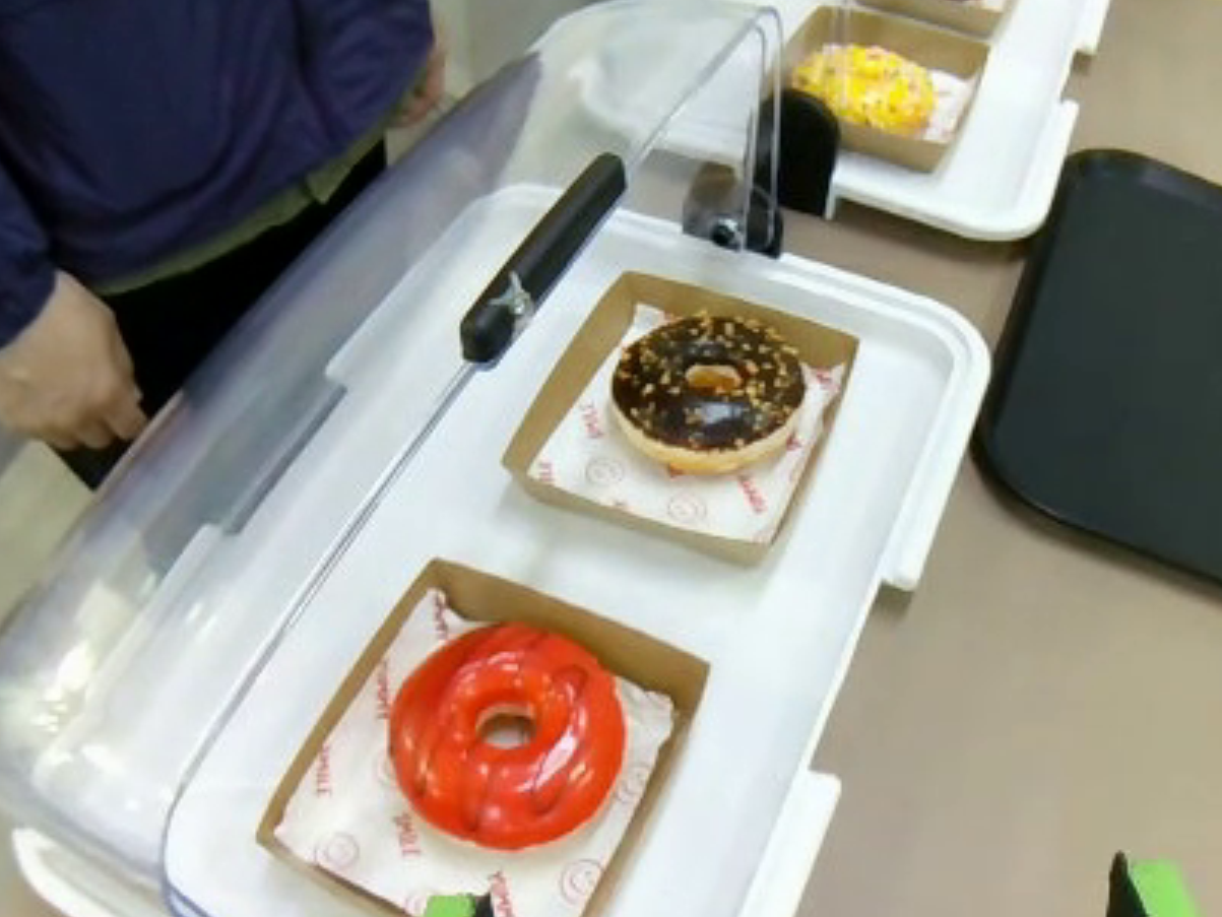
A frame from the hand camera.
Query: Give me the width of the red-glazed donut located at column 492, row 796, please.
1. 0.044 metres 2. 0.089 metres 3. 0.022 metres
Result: 2.
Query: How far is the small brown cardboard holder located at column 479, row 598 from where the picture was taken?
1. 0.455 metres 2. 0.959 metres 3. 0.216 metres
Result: 1.
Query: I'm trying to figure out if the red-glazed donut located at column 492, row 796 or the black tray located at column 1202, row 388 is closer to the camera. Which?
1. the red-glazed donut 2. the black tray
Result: 1.
